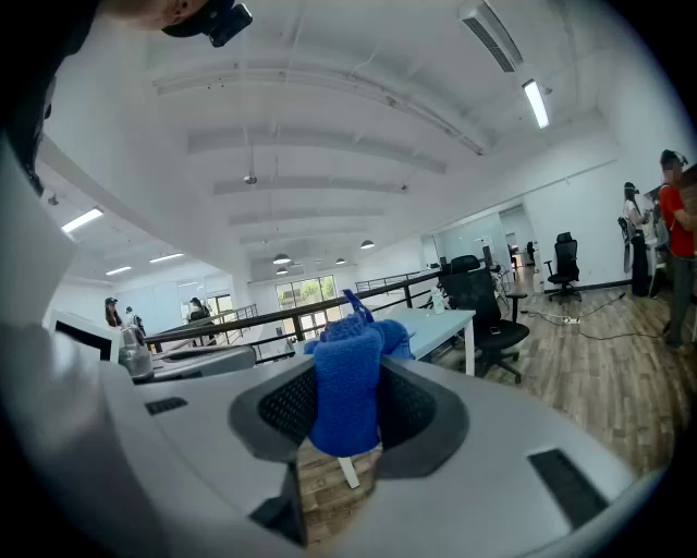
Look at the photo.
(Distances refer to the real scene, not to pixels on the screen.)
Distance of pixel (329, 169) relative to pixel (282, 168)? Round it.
Roughly 1.1m.

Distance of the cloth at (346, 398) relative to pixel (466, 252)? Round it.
Roughly 6.5m.

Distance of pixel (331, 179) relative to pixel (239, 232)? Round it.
Roughly 3.7m.

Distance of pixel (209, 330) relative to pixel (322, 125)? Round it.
Roughly 3.2m.

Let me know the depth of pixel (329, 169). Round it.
Roughly 3.5m.

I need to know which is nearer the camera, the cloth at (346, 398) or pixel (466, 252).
The cloth at (346, 398).

